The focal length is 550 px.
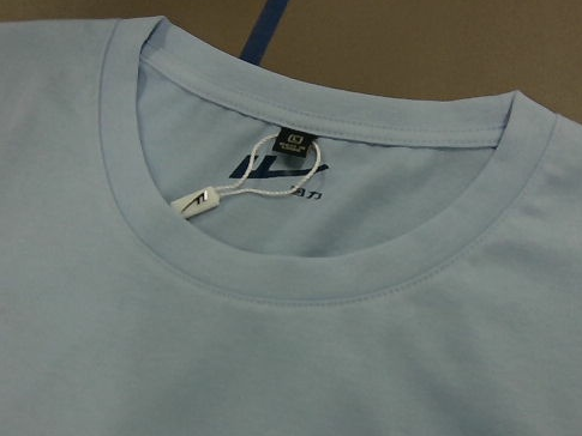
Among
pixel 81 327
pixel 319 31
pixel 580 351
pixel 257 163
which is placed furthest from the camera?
pixel 319 31

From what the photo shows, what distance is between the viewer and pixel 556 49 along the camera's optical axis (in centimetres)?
23.7

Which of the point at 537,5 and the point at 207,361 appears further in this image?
the point at 537,5

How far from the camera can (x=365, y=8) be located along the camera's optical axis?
0.844ft

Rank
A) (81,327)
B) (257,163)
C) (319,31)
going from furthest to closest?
1. (319,31)
2. (257,163)
3. (81,327)

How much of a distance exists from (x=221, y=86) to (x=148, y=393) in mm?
130

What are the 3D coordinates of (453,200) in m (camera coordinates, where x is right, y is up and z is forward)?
(0.063, 0.007, 0.212)

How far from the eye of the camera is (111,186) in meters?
0.23

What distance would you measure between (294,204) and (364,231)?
30mm

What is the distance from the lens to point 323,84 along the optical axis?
9.55 inches

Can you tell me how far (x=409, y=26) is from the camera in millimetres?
250

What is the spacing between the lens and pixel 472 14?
0.25 metres

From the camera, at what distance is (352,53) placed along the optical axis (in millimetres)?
248

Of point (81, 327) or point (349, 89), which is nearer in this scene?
point (81, 327)

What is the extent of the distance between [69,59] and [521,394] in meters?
0.24

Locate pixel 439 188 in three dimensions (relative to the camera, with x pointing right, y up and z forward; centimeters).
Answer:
(5.9, 1.2, 21.5)

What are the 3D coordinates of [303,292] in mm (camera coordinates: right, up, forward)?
(4, -28, 204)

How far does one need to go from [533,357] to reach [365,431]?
0.206 feet

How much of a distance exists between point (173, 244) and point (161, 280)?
1.5 centimetres

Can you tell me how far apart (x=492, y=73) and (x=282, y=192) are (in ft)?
0.34

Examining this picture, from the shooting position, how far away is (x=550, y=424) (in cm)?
17.5

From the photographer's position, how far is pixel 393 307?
0.20 metres

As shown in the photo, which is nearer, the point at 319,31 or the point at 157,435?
the point at 157,435
